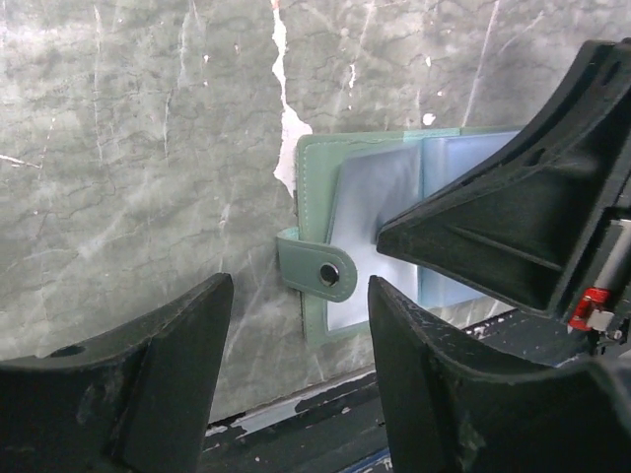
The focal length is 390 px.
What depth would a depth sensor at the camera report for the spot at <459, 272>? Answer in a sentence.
The depth at the spot at <459, 272> is 17.6 centimeters.
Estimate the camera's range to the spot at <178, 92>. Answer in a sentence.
Measured from the camera, the spot at <178, 92> is 14.8 centimeters away.
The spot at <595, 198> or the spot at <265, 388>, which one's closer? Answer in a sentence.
Looking at the spot at <265, 388> and the spot at <595, 198>, the camera sits closer to the spot at <595, 198>.
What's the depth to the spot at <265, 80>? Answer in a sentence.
The range from the camera to the spot at <265, 80> is 16.3 centimeters.
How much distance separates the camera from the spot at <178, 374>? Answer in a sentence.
Relative to the camera, the spot at <178, 374> sits at a depth of 9.1 centimeters.
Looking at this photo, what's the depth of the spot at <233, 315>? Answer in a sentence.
The distance from the camera to the spot at <233, 315> is 17.7 centimeters.
